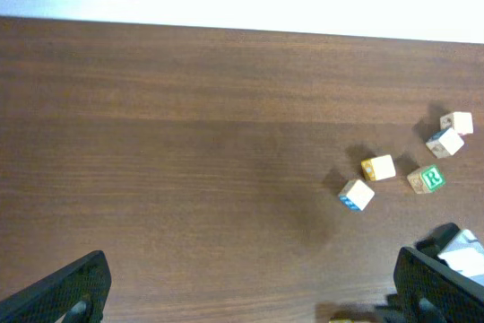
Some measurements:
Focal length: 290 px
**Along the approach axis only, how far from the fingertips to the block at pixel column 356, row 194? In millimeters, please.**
266 millimetres

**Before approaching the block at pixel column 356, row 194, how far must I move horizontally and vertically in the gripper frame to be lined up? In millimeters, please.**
139 millimetres right, 141 millimetres down

